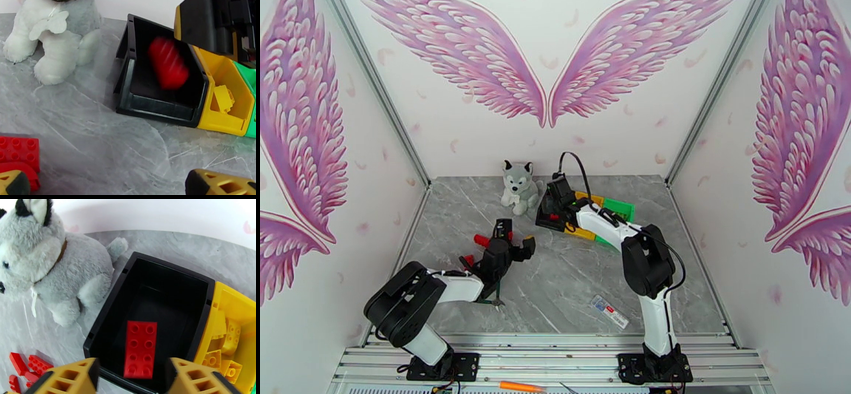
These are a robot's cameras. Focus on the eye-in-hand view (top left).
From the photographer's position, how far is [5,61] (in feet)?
0.798

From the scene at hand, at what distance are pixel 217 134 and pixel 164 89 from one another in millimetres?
127

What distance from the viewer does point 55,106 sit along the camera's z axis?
0.227 meters

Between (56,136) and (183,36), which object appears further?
(56,136)

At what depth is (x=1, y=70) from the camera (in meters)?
0.229

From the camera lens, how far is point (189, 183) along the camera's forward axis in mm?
92

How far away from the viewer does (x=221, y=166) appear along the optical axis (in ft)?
0.818

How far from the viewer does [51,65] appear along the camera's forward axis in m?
0.226

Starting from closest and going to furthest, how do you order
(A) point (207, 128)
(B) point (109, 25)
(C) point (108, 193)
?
1. (C) point (108, 193)
2. (A) point (207, 128)
3. (B) point (109, 25)

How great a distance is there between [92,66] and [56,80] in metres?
0.079

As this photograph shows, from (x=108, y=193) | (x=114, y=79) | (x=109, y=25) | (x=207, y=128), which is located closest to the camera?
(x=108, y=193)

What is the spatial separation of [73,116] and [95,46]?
123 mm

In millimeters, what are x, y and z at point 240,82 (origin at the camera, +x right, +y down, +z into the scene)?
(219, -26, 306)

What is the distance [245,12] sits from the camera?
4.06 inches

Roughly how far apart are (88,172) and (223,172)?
20.9 cm

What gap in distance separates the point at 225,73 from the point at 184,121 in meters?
0.194

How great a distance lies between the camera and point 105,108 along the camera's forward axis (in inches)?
9.96

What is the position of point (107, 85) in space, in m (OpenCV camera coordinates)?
(-0.031, -0.018, 0.284)

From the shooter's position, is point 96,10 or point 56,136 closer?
point 56,136

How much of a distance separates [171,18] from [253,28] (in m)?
0.446

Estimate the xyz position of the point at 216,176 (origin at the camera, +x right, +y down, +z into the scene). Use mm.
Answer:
(47, 41, 81)

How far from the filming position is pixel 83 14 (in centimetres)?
21.1

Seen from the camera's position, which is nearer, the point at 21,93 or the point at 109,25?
the point at 21,93
